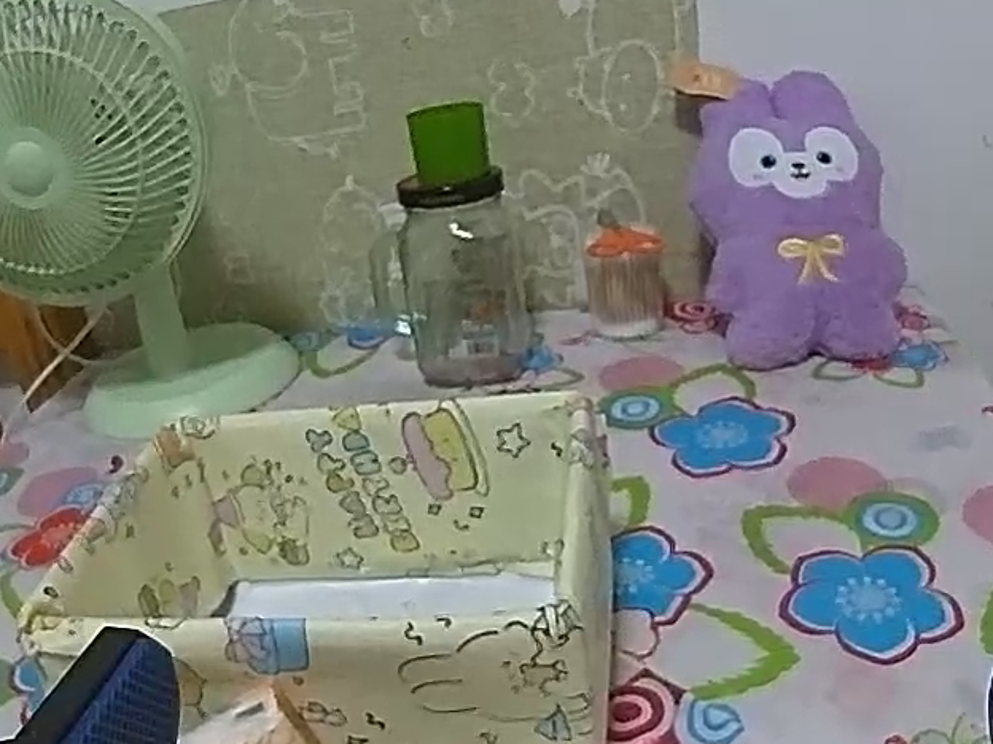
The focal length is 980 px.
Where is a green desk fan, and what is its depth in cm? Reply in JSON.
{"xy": [53, 120], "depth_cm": 52.1}
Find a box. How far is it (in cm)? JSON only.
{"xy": [460, 487], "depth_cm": 42.6}
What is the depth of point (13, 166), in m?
0.521
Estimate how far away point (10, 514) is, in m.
0.561
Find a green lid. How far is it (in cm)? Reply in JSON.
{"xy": [451, 148], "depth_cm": 62.6}
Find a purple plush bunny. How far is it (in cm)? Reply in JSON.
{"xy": [788, 170], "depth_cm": 65.5}
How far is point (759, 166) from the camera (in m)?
0.662
